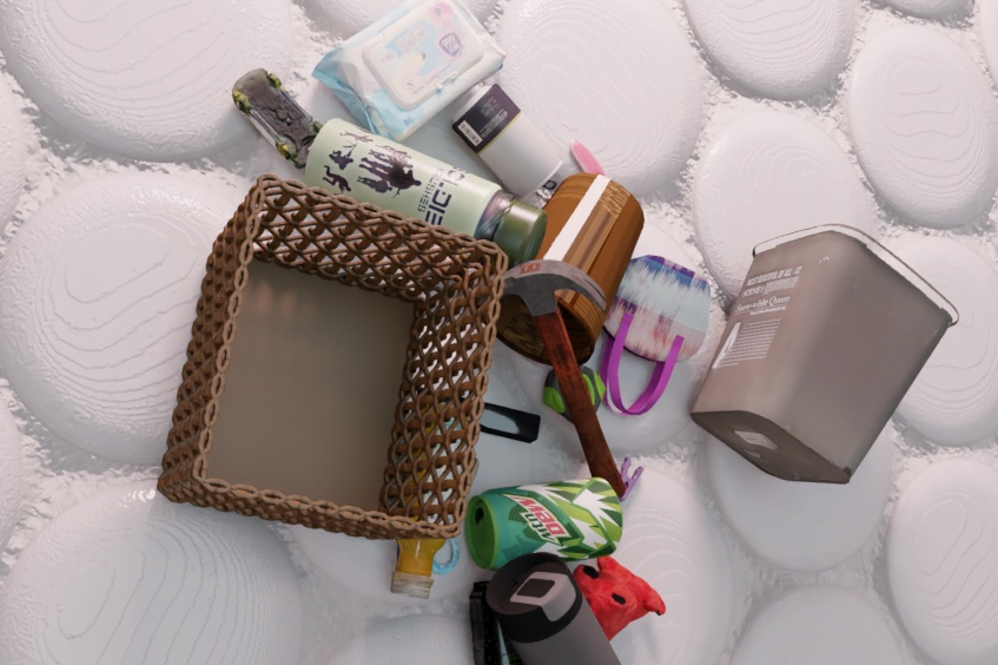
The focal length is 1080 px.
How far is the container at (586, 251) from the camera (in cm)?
111.9
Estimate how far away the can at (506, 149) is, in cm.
113.7
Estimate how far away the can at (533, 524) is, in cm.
109.3
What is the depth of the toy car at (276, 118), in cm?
105.5
